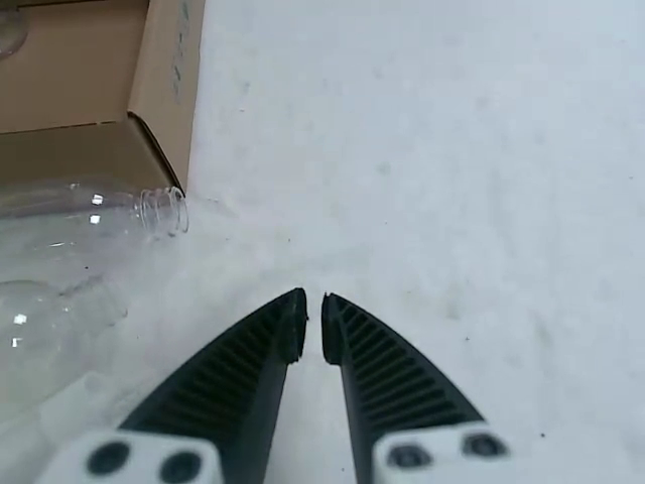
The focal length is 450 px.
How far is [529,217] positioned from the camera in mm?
230

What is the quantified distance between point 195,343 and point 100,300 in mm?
49

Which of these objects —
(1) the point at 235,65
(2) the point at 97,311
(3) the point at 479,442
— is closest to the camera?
(3) the point at 479,442

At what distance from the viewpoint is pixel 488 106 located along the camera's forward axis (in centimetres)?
27.5

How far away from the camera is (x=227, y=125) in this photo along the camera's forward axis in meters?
0.26

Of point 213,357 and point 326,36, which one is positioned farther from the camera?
point 326,36

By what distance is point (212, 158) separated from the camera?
0.25 m

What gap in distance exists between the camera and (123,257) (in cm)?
21.5

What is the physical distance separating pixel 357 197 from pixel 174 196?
9.2 cm

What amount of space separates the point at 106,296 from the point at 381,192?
0.463 ft

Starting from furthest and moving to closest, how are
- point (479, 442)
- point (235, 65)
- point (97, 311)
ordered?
point (235, 65)
point (97, 311)
point (479, 442)

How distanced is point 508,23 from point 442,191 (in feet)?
0.53

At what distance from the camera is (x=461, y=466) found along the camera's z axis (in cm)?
7.4

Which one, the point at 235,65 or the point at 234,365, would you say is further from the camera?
the point at 235,65

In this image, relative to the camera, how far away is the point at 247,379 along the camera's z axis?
0.10 m

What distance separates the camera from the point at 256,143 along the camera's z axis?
0.825ft

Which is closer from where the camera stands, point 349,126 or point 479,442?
point 479,442

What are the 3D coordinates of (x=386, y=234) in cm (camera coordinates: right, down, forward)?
(2.7, -0.4, 22.3)

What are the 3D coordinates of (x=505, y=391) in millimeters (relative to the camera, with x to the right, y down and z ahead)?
(71, 61, 186)

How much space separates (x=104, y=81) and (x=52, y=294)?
0.15 m

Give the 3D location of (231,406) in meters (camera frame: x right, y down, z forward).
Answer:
(-0.020, 0.033, 0.092)

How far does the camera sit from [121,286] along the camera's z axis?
20.8 centimetres

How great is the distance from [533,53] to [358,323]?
262mm
